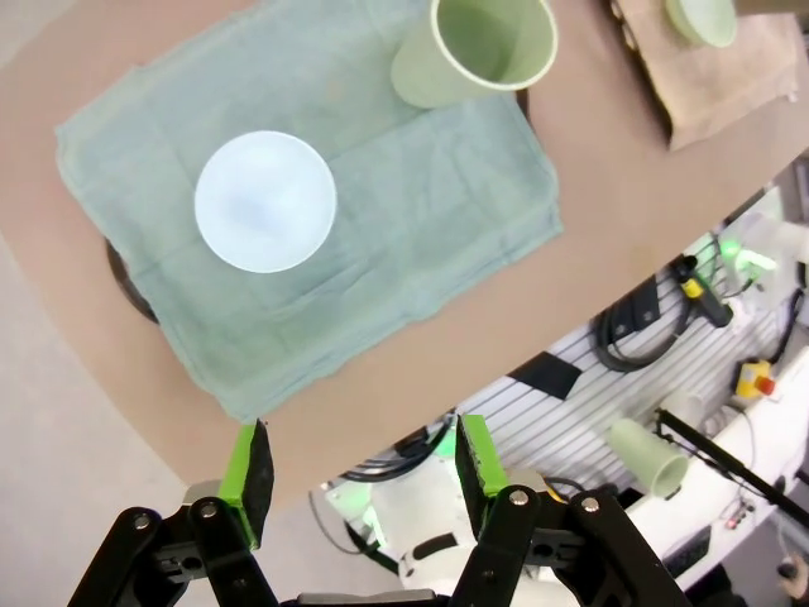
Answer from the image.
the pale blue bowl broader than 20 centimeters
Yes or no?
no
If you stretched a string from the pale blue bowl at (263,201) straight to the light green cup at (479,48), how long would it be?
21.9 centimeters
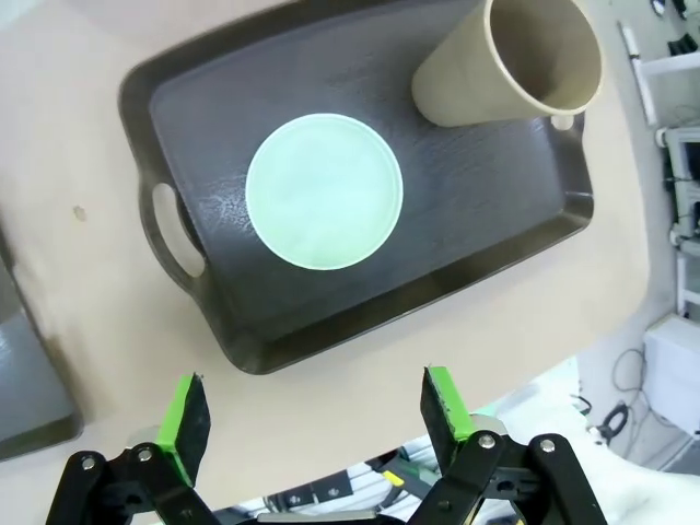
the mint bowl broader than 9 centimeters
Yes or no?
yes
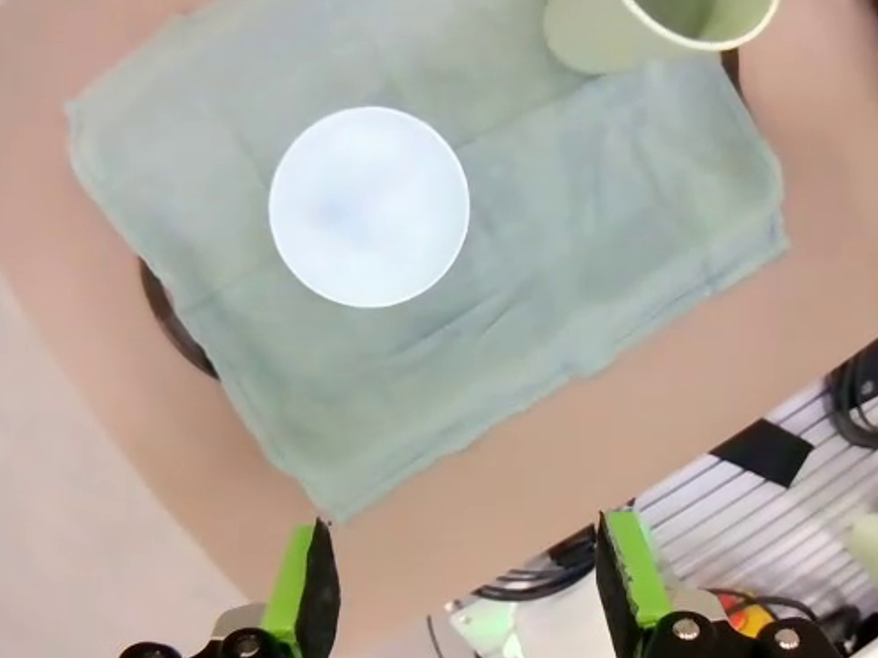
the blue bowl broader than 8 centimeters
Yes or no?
yes
